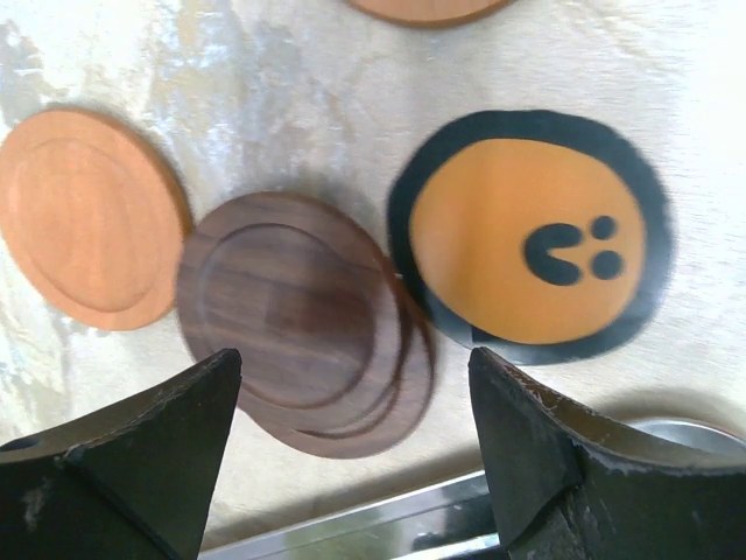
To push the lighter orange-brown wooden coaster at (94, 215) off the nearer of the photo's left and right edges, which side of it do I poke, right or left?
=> right
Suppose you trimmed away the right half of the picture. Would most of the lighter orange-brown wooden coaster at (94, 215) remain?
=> yes
